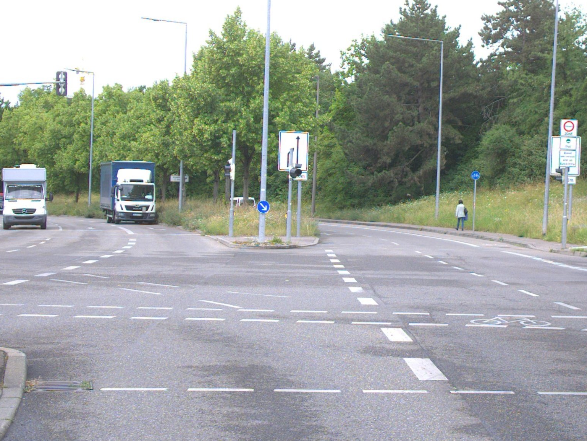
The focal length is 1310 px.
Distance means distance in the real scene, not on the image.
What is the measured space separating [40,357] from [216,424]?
3751mm

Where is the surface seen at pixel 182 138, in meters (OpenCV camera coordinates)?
(-6.48, -4.75, 76.72)

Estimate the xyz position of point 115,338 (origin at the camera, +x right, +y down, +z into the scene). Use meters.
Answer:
(-1.90, 1.25, 13.98)

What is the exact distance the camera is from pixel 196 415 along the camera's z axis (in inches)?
363

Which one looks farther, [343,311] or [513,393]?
[343,311]

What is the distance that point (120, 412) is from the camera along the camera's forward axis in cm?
935

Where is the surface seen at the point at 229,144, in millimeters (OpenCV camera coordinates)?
(-3001, -3541, 61819)

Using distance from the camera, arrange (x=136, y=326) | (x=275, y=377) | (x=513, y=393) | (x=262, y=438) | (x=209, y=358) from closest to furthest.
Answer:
(x=262, y=438) → (x=513, y=393) → (x=275, y=377) → (x=209, y=358) → (x=136, y=326)

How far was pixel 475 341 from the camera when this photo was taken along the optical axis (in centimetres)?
1410

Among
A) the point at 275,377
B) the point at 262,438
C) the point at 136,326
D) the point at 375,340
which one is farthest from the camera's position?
the point at 136,326

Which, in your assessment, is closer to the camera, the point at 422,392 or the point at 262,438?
the point at 262,438

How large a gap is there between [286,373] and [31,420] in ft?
9.94

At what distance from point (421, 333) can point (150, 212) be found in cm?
6285

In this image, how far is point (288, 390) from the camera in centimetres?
1033

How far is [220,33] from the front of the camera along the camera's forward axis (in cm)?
6264

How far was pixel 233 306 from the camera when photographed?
1877 cm

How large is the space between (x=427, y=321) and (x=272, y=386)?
20.5 ft

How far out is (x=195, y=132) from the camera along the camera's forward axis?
234ft

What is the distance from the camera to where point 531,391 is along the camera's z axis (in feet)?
34.5

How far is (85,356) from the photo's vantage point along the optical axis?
482 inches

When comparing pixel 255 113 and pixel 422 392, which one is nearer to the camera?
pixel 422 392

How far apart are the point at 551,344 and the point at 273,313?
4.78 m

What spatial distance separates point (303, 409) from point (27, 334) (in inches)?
221
